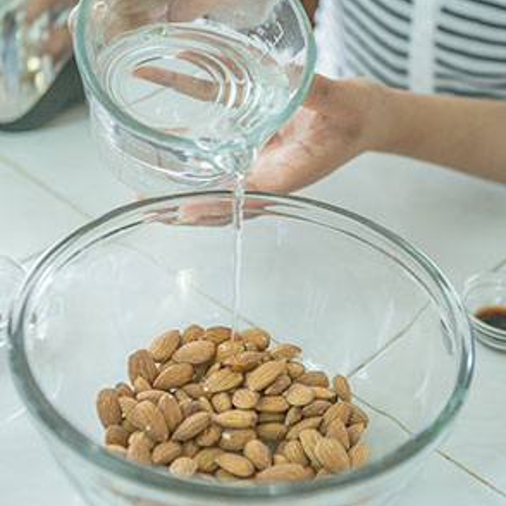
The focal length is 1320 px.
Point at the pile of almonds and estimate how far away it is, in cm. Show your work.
Location: (231, 410)
Endpoints: (100, 393), (362, 427)
Size in pixels = sqrt((362 - 100)**2 + (427 - 393)**2) = 264 px
Real size ~ 12.7 cm
Depth = focal length * real size / size in pixels = 1320 * 12.7 / 264 = 63.5 cm
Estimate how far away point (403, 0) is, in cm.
95.2
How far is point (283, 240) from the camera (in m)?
0.717
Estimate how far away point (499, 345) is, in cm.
71.6
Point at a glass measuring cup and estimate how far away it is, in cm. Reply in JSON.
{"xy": [188, 61], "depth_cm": 66.9}
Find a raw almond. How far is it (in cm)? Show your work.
Location: (281, 474)
Endpoints: (255, 477), (305, 470)
Size in pixels = sqrt((305 - 255)**2 + (477 - 470)**2) = 50 px
Real size ~ 2.3 cm
Depth = focal length * real size / size in pixels = 1320 * 2.3 / 50 = 60.7 cm
